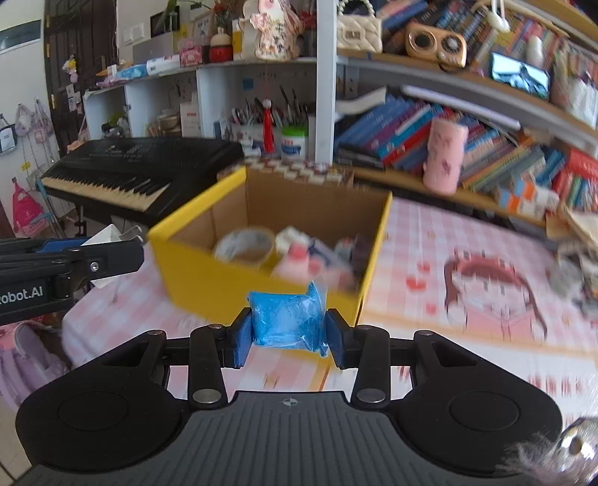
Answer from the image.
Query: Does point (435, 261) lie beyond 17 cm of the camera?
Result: yep
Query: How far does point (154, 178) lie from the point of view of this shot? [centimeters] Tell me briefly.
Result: Roughly 66.0 cm from the viewpoint.
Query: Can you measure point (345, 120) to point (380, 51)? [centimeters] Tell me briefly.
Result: Estimated: 21.9 cm.
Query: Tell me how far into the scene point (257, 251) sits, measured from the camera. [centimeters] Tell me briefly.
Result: 42.2 cm from the camera.
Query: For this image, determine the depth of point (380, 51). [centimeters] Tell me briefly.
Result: The depth is 46.5 cm.
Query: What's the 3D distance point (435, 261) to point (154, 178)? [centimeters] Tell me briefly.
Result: Estimated: 67.8 cm.
